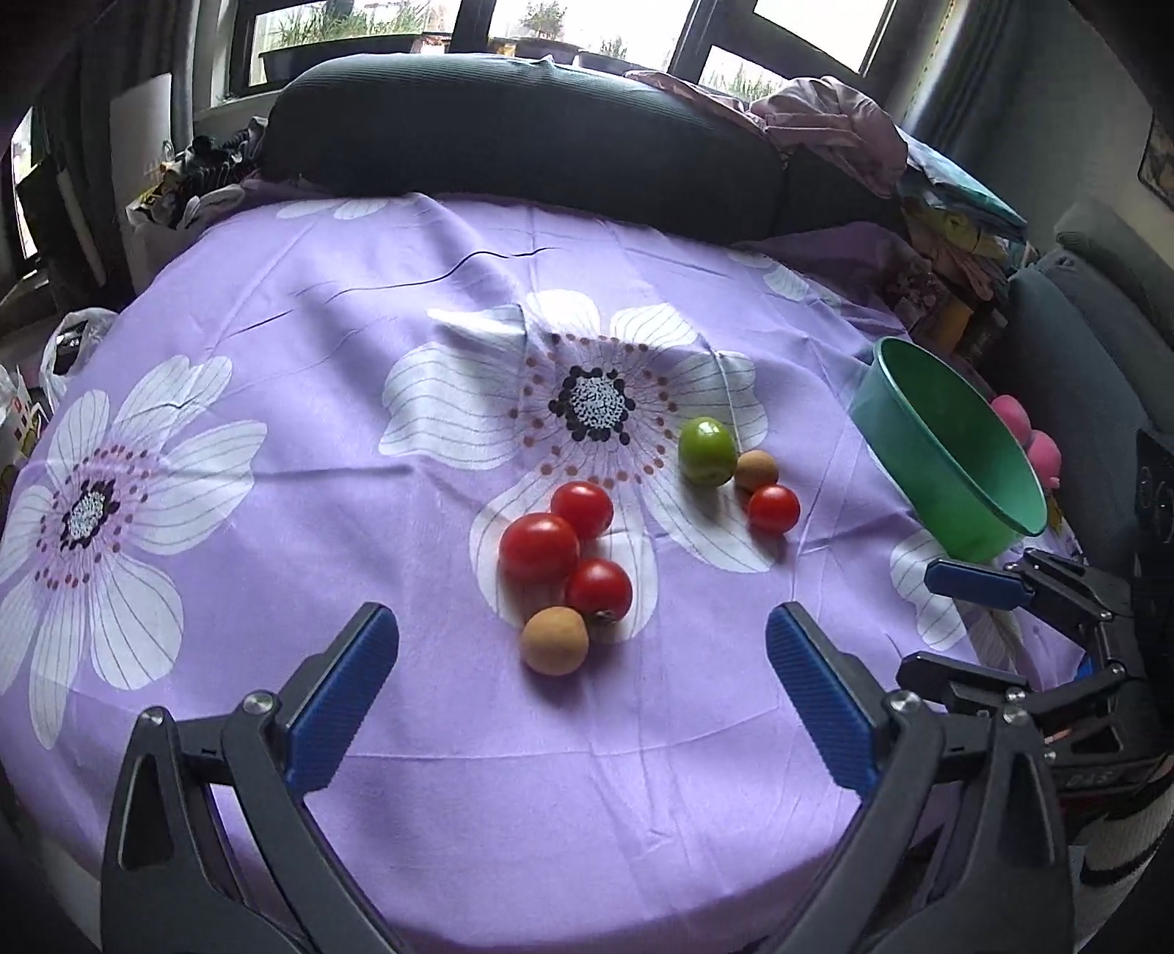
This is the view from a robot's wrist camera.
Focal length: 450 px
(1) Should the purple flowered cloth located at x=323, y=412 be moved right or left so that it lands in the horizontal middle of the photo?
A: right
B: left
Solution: A
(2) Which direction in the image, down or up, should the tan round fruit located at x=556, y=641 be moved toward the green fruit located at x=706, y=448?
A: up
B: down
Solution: A
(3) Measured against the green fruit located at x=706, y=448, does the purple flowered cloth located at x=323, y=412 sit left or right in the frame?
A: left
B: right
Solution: A
